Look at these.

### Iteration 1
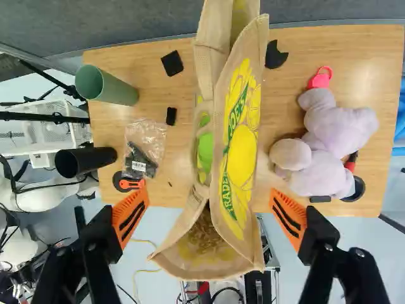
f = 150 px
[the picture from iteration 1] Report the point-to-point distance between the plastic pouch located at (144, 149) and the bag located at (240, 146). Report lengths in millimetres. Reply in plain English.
The estimated distance from the bag located at (240, 146) to the plastic pouch located at (144, 149) is 363 millimetres.
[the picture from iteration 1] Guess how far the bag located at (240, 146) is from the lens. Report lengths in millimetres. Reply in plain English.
The z-distance from the camera to the bag located at (240, 146) is 386 millimetres.

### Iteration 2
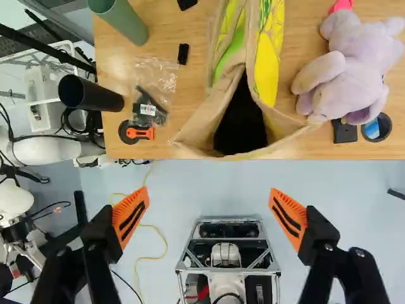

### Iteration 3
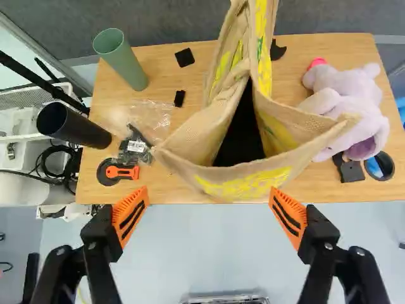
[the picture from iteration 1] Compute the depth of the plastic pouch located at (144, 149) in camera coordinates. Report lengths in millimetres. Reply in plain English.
The distance from the camera to the plastic pouch located at (144, 149) comes out to 558 millimetres.
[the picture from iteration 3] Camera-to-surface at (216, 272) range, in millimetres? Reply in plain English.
From the lens, the surface at (216, 272) is about 988 millimetres away.

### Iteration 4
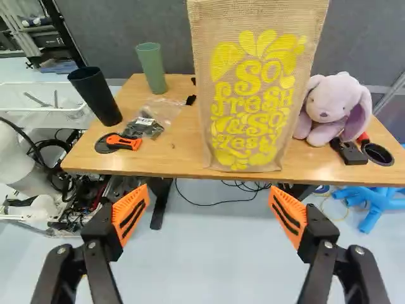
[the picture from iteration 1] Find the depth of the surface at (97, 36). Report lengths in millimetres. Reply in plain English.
The depth of the surface at (97, 36) is 501 millimetres.
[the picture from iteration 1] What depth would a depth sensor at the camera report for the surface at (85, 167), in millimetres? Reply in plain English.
Along the camera's viewing axis, the surface at (85, 167) is 446 millimetres out.
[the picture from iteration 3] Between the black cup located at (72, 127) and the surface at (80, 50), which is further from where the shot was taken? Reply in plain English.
For the surface at (80, 50) versus the black cup located at (72, 127), the deeper object is the surface at (80, 50).
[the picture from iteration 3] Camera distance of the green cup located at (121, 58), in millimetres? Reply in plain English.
The range from the camera to the green cup located at (121, 58) is 401 millimetres.
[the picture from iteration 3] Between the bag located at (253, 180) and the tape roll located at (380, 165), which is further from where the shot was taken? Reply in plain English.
In terms of distance to the camera, between the tape roll located at (380, 165) and the bag located at (253, 180) the larger belongs to the tape roll.
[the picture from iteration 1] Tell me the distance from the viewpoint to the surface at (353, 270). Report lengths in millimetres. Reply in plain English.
The distance from the camera to the surface at (353, 270) comes out to 68 millimetres.
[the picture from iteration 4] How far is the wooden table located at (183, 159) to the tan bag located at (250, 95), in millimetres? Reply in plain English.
Straight-line distance, the wooden table located at (183, 159) to the tan bag located at (250, 95): 244 millimetres.
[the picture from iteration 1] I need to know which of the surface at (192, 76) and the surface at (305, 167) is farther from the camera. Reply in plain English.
When the surface at (192, 76) and the surface at (305, 167) are compared by camera distance, the farther is the surface at (192, 76).
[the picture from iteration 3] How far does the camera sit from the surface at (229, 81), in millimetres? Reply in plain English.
The z-distance from the camera to the surface at (229, 81) is 210 millimetres.
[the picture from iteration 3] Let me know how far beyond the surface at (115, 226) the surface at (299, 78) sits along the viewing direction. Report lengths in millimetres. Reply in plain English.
With the surface at (115, 226) set to zero depth, the surface at (299, 78) sits at 408 millimetres.
